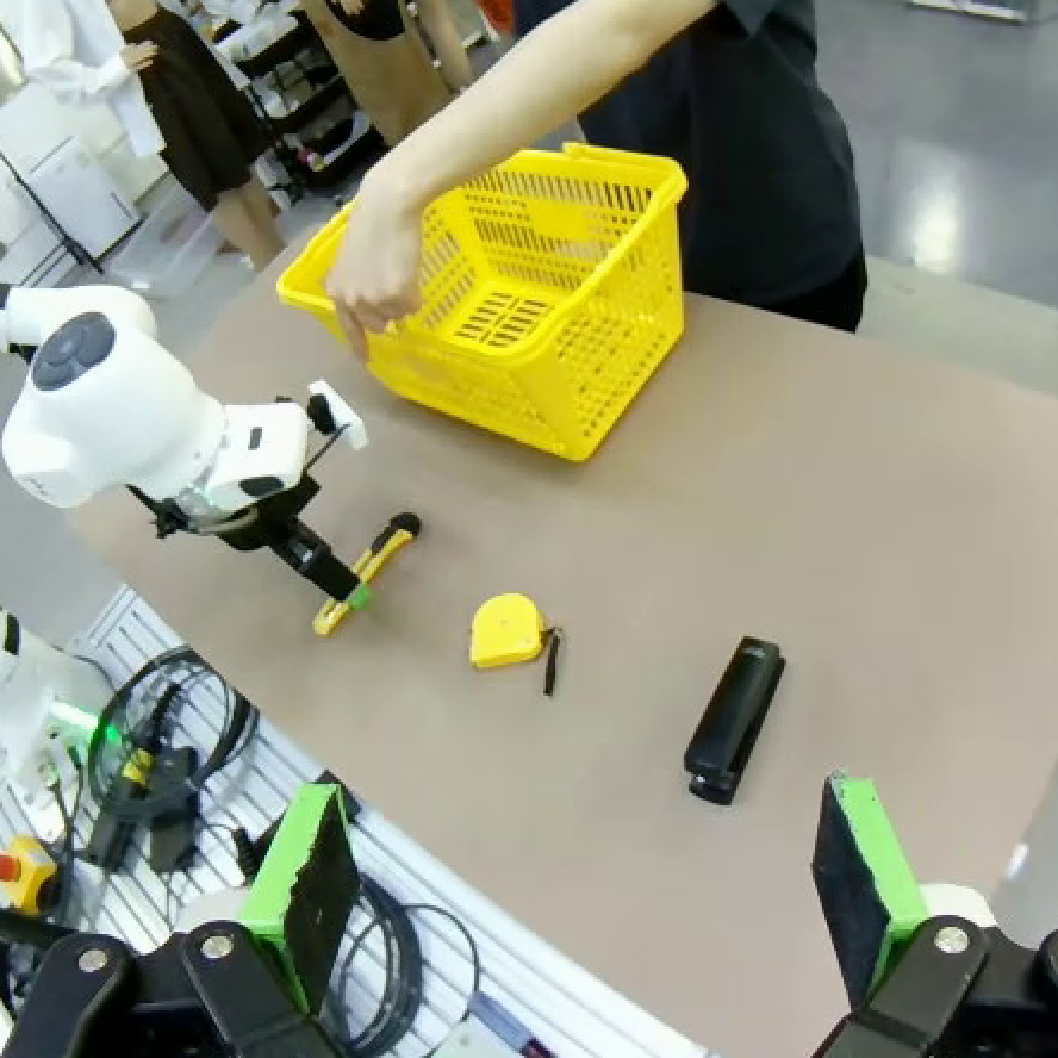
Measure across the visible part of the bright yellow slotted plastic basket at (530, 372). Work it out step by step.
Actual span ≈ 28.4 cm
Edges: (490, 428), (599, 148)
Span in the image = √((599 − 490)² + (428 − 148)²) = 300 px
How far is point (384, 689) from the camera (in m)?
0.738
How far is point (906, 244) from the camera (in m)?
2.131
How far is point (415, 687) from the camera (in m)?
0.729
